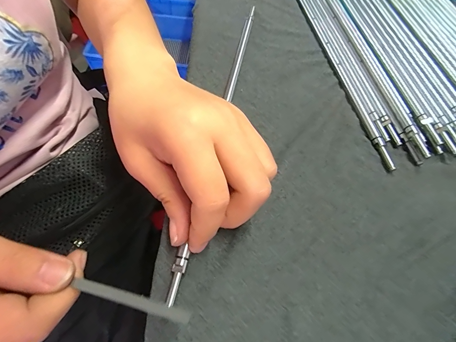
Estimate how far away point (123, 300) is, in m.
0.127
